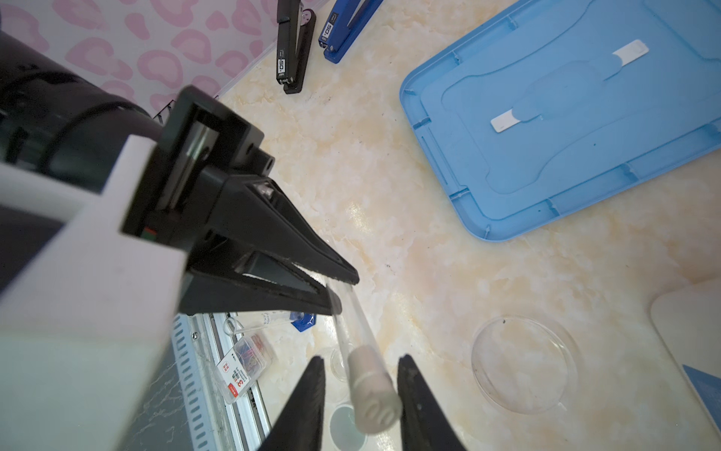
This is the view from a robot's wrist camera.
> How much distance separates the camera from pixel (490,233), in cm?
29.0 centimetres
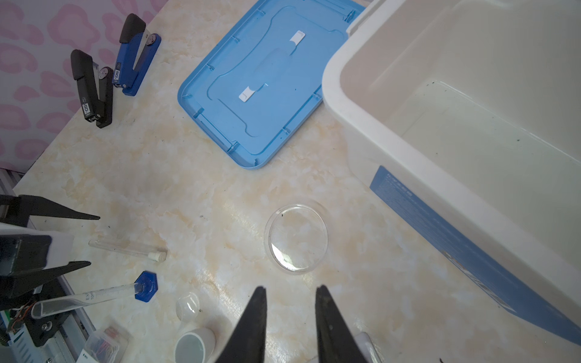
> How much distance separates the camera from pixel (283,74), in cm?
36.6 centimetres
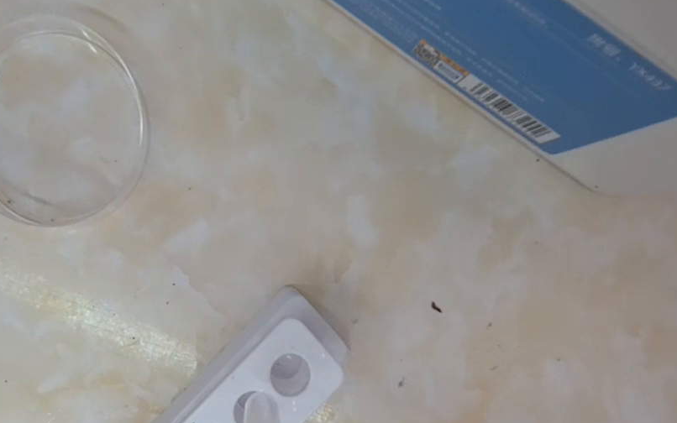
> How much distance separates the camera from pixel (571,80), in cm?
22.6 centimetres
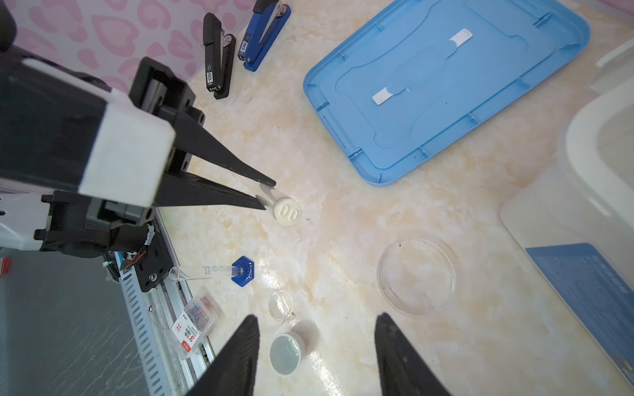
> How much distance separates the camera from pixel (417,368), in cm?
6.6 centimetres
